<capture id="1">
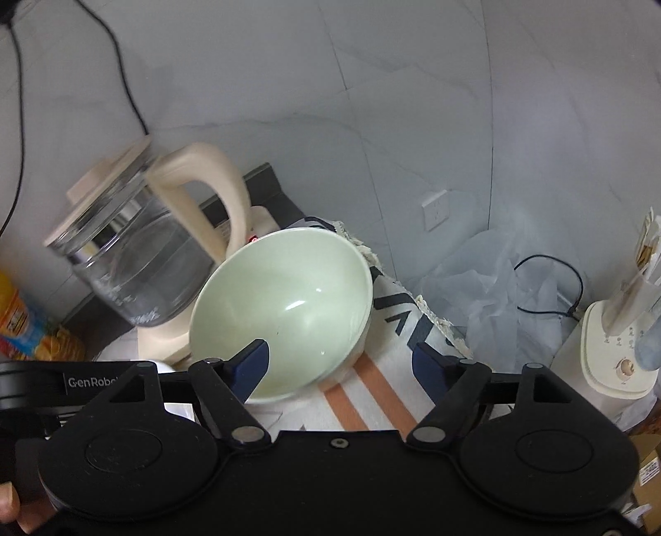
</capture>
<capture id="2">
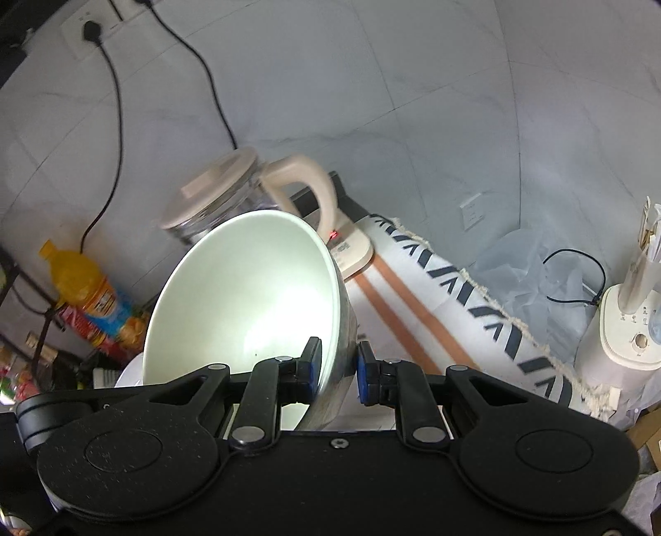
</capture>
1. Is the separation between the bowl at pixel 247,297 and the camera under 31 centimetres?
yes
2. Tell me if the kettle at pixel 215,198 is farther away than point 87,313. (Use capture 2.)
no
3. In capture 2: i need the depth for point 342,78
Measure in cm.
43.1 centimetres
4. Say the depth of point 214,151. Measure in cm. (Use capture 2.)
41.5 centimetres
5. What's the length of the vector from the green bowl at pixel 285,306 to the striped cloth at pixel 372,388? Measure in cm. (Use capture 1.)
10.7 centimetres
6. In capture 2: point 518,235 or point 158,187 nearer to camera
point 158,187
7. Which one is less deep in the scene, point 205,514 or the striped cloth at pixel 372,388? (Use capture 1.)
point 205,514
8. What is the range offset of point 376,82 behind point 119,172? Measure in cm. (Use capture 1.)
24.3 centimetres
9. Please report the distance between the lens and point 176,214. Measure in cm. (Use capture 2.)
29.7 centimetres
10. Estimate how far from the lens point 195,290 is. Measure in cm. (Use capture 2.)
18.0 centimetres
